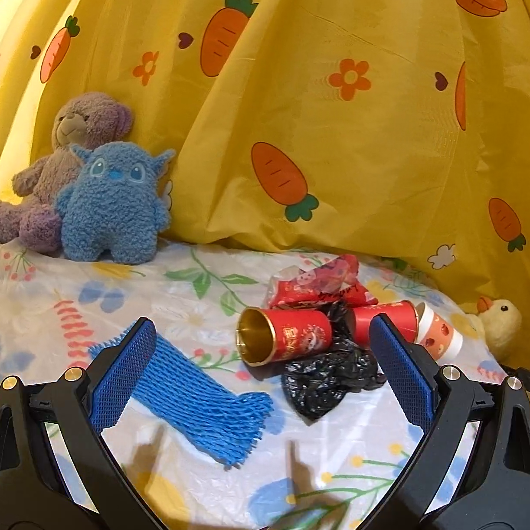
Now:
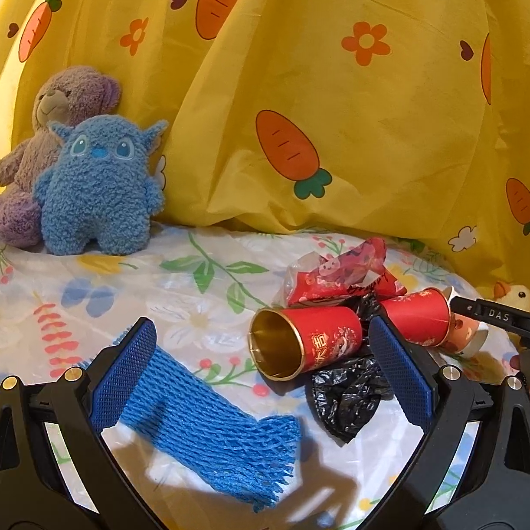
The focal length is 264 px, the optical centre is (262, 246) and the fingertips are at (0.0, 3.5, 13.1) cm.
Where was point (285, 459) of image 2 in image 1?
[255, 423]
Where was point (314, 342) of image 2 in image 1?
[285, 333]
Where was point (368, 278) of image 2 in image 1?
[341, 288]
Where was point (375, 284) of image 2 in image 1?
[344, 292]
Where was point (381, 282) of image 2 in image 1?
[350, 291]
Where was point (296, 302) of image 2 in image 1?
[276, 305]
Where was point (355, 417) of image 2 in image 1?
[322, 402]
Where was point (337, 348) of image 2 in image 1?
[307, 341]
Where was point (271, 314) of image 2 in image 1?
[253, 312]
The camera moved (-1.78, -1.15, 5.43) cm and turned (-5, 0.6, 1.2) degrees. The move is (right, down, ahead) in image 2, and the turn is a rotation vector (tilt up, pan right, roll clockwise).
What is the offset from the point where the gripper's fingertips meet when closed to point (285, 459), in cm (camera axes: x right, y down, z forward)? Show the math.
Same point in image 1: (255, 423)
Lens distortion: too large to triangulate
Depth by eye ≈ 12.2 cm
Right of the camera ≈ 1.4 cm
Down from the camera ≈ 13.0 cm
Offset = (right, down, depth) - fingertips = (1.4, 13.0, 12.2) - (0.0, 3.5, 13.1) = (1.4, 9.5, -0.9) cm
Between the fingers? no
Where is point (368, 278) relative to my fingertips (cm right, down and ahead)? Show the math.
Same point in image 1: (341, 288)
Lens distortion: too large to triangulate
Depth by eye ≈ 24.2 cm
Right of the camera ≈ 10.4 cm
Down from the camera ≈ 3.2 cm
Offset = (right, down, depth) - fingertips = (10.4, 3.2, 24.2) - (0.0, 3.5, 13.1) = (10.4, -0.3, 11.1) cm
Between the fingers? no
